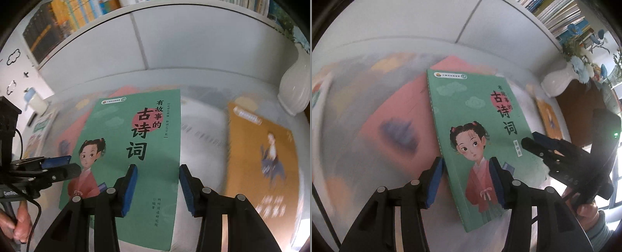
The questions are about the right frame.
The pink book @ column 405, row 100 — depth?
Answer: 5.3 inches.
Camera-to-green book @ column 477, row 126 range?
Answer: 5.8 inches.
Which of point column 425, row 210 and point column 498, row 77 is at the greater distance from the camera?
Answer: Point column 498, row 77.
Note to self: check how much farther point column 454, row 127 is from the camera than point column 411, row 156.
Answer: 0.9 inches.
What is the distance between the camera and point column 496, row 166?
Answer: 3.7 inches.
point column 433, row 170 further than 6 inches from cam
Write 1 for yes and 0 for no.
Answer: 0
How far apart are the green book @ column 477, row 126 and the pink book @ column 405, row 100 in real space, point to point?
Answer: 3.8 inches.
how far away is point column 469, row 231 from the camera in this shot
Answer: 3.6 inches.
